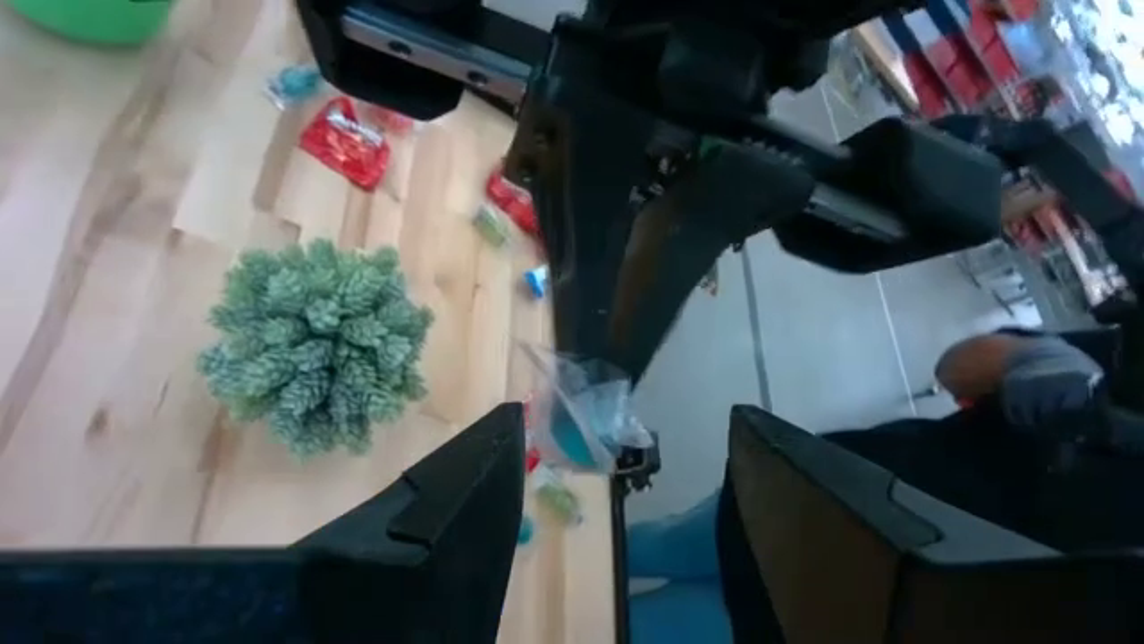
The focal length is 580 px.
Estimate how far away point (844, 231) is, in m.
0.191
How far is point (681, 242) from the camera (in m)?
0.144
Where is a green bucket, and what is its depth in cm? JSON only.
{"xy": [136, 25], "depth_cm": 43.8}
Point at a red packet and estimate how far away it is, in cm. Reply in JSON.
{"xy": [347, 145], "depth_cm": 56.0}
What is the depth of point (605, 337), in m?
0.144
